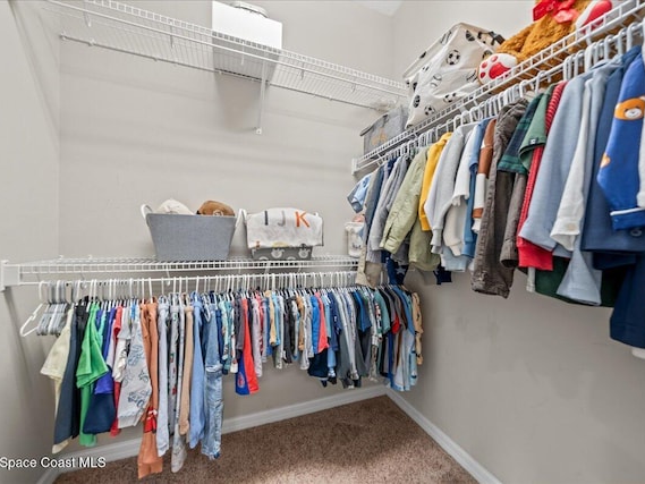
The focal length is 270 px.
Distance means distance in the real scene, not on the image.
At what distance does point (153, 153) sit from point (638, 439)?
2.36 metres

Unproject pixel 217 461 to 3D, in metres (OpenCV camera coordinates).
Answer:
(-0.57, 1.18, 1.42)

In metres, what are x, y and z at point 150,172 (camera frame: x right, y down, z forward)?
(-0.99, -0.40, 1.50)

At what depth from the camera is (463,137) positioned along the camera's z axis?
3.25 ft

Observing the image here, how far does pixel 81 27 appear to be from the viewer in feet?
4.47

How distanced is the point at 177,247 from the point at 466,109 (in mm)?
1460

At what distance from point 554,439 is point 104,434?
2.17 m

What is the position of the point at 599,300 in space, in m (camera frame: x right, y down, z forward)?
(0.62, 0.13, 0.62)

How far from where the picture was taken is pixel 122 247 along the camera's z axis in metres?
1.46

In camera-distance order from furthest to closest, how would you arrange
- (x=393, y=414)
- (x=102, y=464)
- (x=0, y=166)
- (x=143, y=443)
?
1. (x=393, y=414)
2. (x=102, y=464)
3. (x=143, y=443)
4. (x=0, y=166)

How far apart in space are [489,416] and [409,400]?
59 cm

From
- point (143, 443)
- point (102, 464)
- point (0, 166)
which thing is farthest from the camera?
point (102, 464)

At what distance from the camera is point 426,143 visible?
4.41 feet

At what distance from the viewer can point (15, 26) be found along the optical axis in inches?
40.3

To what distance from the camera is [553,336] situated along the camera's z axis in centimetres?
109

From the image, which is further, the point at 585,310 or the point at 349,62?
the point at 349,62

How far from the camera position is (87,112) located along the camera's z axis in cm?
139

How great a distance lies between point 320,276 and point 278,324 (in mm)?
543

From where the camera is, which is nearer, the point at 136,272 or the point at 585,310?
the point at 585,310

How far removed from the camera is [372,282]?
1.60 m

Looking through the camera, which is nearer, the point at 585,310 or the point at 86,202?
the point at 585,310

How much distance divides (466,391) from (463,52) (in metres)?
1.65

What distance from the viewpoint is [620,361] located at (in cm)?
91
